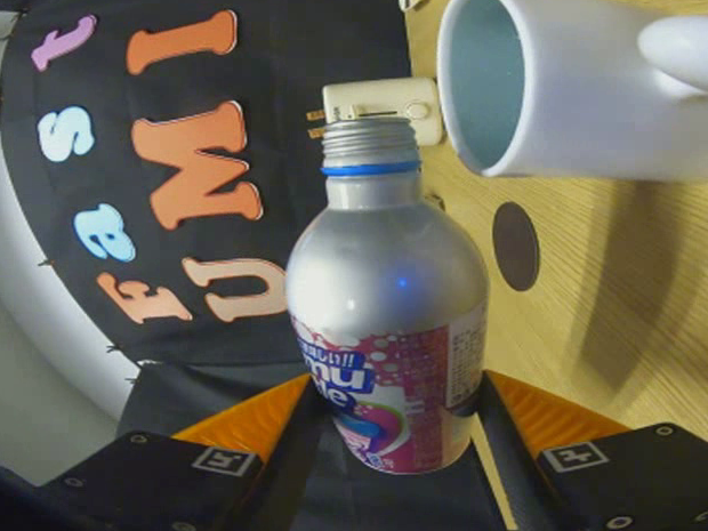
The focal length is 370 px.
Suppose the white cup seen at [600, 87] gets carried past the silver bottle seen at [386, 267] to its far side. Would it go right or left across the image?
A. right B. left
B. left
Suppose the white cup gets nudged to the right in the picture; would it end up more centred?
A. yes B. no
B. no
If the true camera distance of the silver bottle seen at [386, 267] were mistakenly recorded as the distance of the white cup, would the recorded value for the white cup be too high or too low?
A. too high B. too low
A. too high
